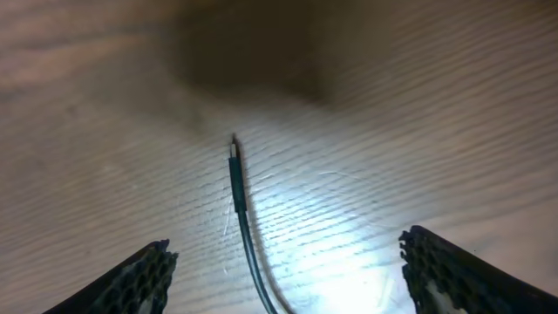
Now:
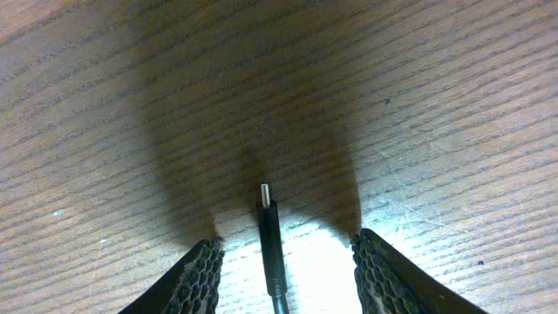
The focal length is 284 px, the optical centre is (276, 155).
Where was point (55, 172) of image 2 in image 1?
[110, 141]
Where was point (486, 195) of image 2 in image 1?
[370, 155]
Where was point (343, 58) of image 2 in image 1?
[276, 73]
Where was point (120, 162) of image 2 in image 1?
[149, 135]
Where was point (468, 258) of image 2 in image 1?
[365, 198]
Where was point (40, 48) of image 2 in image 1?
[110, 69]
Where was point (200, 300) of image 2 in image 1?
on the gripper
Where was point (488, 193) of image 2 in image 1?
[370, 153]
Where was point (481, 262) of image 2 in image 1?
[374, 201]
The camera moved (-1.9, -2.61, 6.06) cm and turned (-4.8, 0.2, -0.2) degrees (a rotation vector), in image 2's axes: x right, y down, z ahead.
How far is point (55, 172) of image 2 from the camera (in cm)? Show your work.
Same point in image 1: (110, 141)
Lens distortion: small
Without the rotation = (110, 141) rotated by (4.8, -0.2, 0.2) degrees = (107, 116)
Disparity in y = 116 − 172 = -56 px
Pixels from centre = 116 − 155 = -39 px
Depth = (focal length × move down − pixels from centre × move ahead) ÷ disparity = (284 × (-2.61) − (-39) × 6.06) ÷ (-56) = (-741.24 − (-236.34)) ÷ (-56) = -504.9 ÷ (-56) = 9.0 cm
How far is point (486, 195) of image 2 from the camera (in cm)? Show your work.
Same point in image 1: (370, 155)
Lens distortion: small
Without the rotation = (370, 155) rotated by (4.8, -0.2, 0.2) degrees = (369, 131)
Disparity in x = 369 − 486 = -117 px
Pixels from centre = 369 − 276 = 93 px
Depth = (focal length × move right − pixels from centre × move ahead) ÷ disparity = (284 × (-1.9) − 93 × 6.06) ÷ (-117) = (-539.6 − 563.58) ÷ (-117) = -1103.18 ÷ (-117) = 9.4 cm
